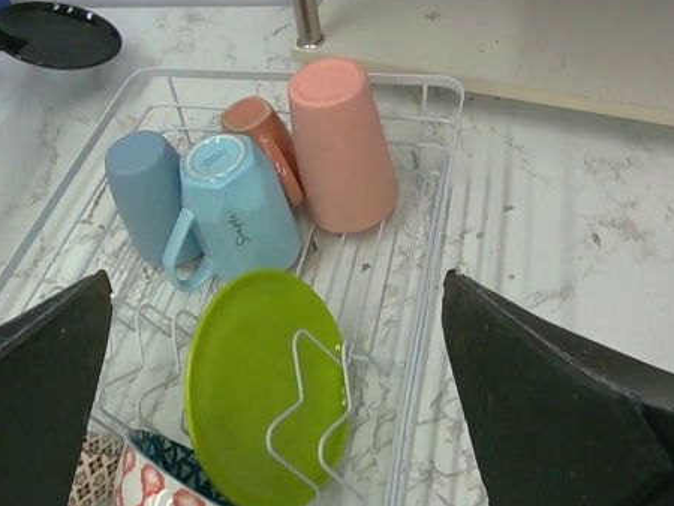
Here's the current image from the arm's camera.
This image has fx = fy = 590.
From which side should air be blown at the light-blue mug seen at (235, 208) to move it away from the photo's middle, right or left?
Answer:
Right.
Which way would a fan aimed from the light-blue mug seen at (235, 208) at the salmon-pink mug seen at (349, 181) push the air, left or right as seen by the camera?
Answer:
Right.
